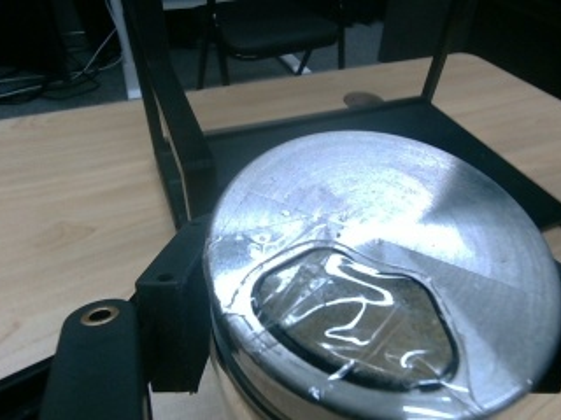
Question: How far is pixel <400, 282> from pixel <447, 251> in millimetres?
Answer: 13

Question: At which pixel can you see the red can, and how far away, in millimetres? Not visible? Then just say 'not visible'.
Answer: not visible

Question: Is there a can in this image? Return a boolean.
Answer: True

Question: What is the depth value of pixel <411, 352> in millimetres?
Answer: 62

